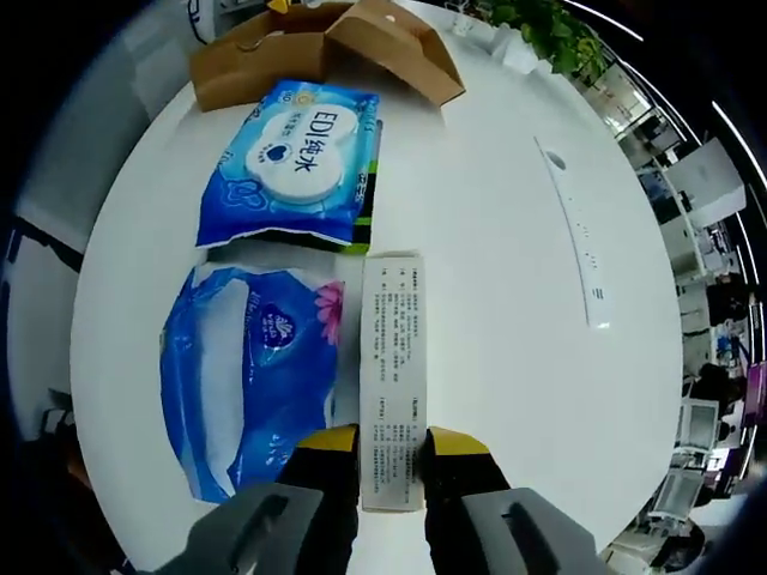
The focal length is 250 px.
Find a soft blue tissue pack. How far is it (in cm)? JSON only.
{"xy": [245, 373], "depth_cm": 8.4}
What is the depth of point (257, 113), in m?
0.144
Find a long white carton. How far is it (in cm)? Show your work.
Location: (393, 373)
Endpoints: (360, 382), (426, 382)
Span in pixels = 426 - 360 = 66 px
Actual span ≈ 2.7 cm
Depth = focal length · actual span / span in pixels = 250 · 2.7 / 66 = 10.2 cm
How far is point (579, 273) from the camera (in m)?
0.232
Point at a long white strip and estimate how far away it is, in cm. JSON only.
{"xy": [578, 235], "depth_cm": 24.7}
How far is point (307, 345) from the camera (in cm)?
10.4
